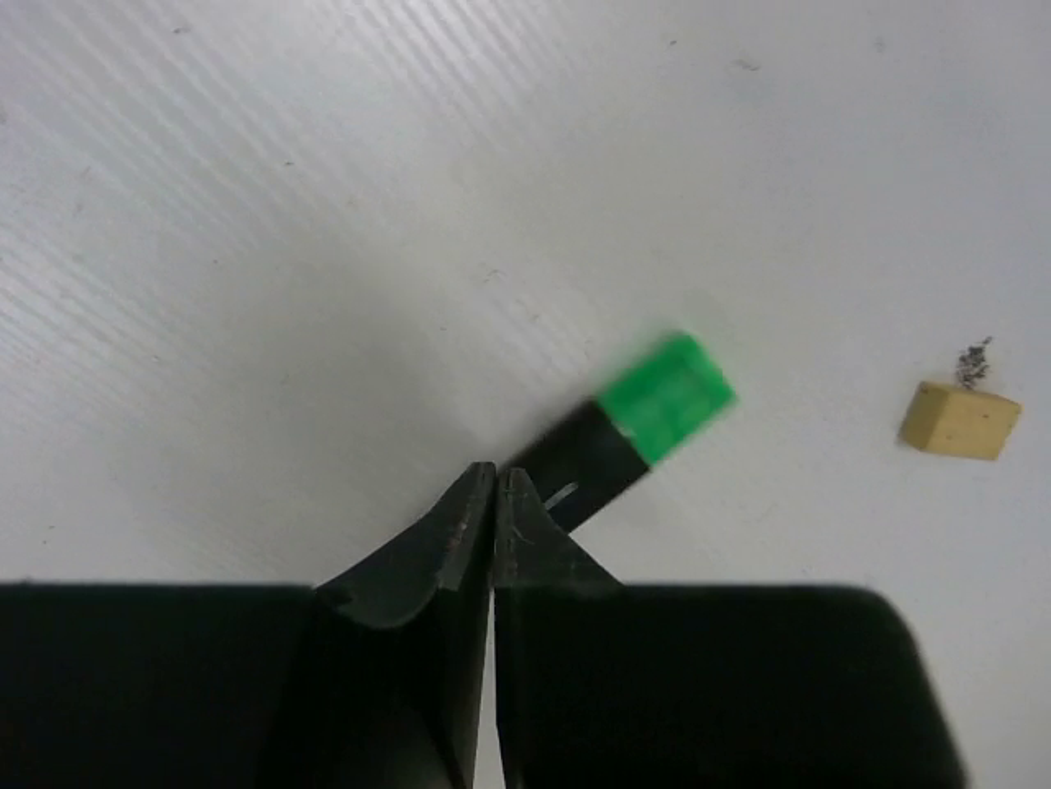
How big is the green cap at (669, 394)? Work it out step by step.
True span: about 3.4 cm
Endpoints: (621, 433), (712, 360)
Span in pixels = sqrt((712 - 621)^2 + (433 - 360)^2) = 117 px
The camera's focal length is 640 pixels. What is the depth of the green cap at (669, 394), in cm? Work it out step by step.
Distance = focal length * true span / span in pixels = 640 * 3.4 / 117 = 18.6 cm
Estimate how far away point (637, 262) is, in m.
0.175
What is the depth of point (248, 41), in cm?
13.6
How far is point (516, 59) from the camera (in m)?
0.149
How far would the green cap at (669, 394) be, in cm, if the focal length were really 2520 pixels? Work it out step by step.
Distance = focal length * true span / span in pixels = 2520 * 3.4 / 117 = 73.2 cm
